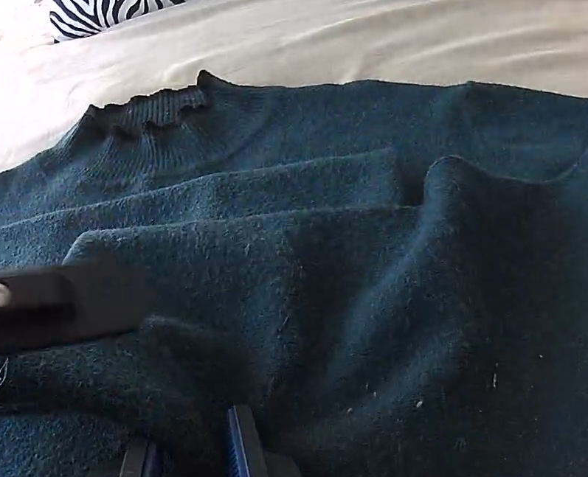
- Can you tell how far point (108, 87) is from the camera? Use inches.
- Estimated at 16.5 in.
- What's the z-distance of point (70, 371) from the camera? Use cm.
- Point (70, 371) sits about 9.8 cm away.
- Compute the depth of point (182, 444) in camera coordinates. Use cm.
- Maybe 10.5 cm.
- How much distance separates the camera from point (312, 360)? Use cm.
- It's roughly 13.5 cm from the lens.
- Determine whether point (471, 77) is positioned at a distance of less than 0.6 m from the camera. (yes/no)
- yes
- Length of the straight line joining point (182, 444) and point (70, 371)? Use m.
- Roughly 0.034 m.
